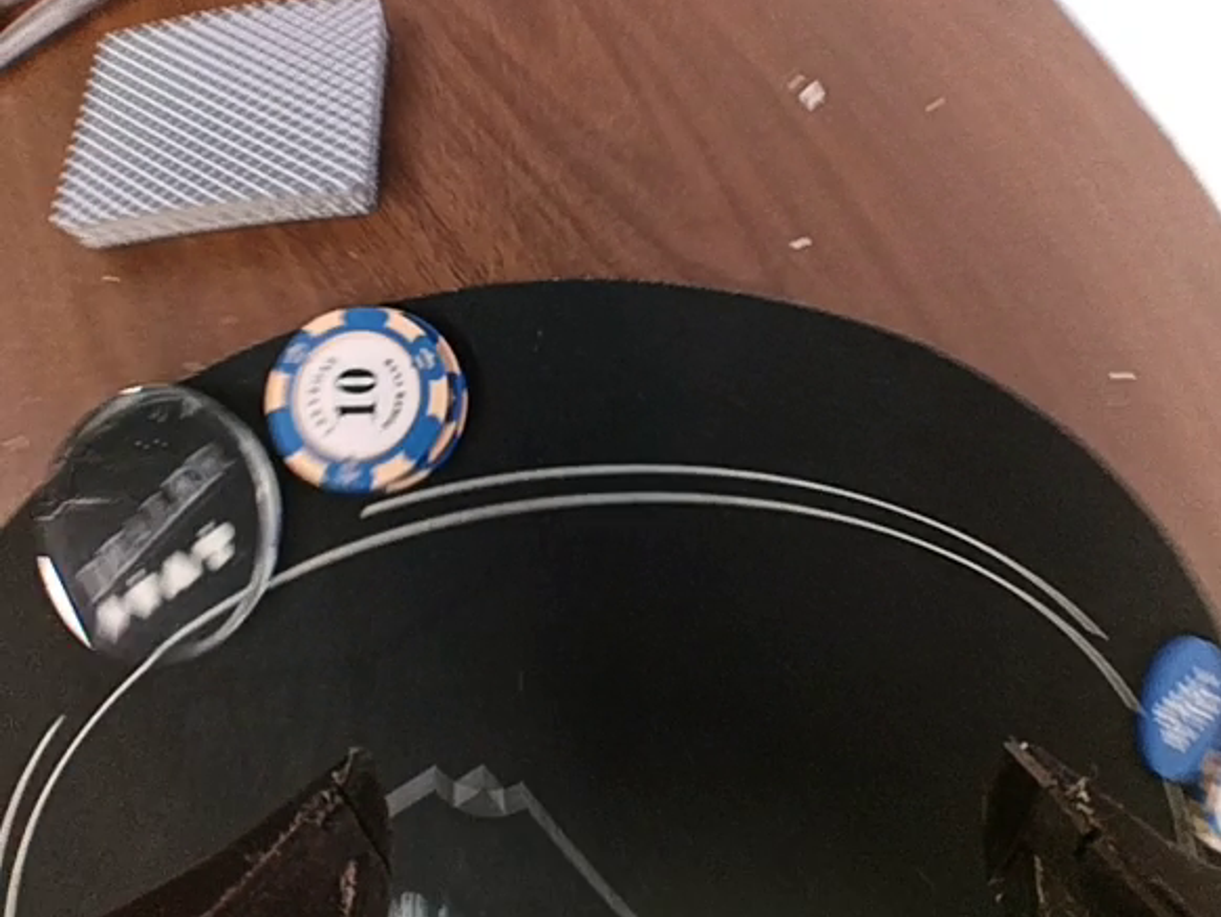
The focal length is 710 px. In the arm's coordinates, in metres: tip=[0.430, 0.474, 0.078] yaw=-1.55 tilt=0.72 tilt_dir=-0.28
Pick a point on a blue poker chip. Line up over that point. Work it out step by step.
Blue poker chip: at (1190, 683)
Going straight down, the gripper lands at: (627, 742)
Gap right in the image ≈ 0.185 m
Gap up in the image ≈ -0.008 m, ignoring height (the point only appears above the landing spot because of the viewpoint)
Image right, in the arm's axes = (cos(yaw), sin(yaw)) = (cos(-1.55), sin(-1.55)) = (0.021, -1.000)
Image up, in the arm's axes = (-sin(yaw), cos(yaw)) = (1.000, 0.021)
Move = gap right * image right + gap up * image up = 0.185 * (0.021, -1.000) + (-0.008) * (1.000, 0.021) = (-0.004, -0.185) m
Goal = tip + move = (0.430, 0.474) + (-0.004, -0.185) = (0.426, 0.289) m
Length of the move = sqrt((-0.004)^2 + (-0.185)^2) = 0.185 m
Lined up before the move (within 0.02 m)? 0.185 >= 0.02, so no
